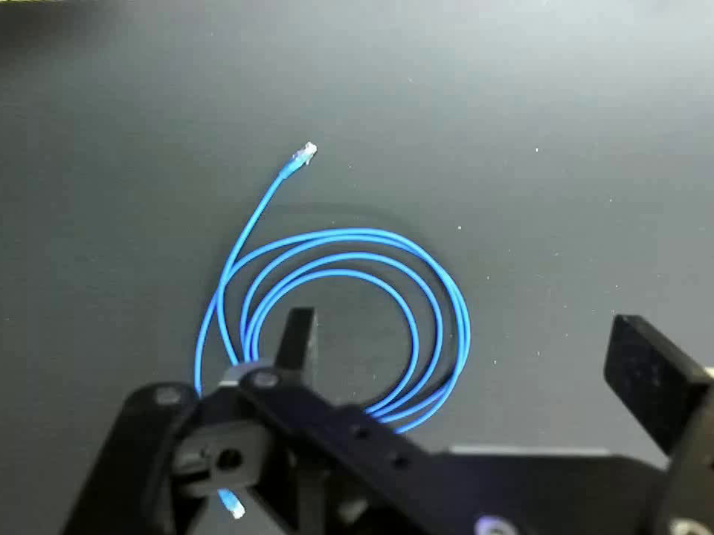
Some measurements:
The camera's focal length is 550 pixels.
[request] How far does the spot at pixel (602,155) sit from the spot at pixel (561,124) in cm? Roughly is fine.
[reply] 5
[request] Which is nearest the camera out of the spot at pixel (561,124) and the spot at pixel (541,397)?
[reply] spot at pixel (561,124)
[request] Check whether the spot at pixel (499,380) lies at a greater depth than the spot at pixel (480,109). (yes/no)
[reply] Yes
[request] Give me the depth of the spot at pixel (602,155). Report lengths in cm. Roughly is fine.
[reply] 51
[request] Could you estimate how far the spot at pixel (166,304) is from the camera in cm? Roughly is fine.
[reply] 55
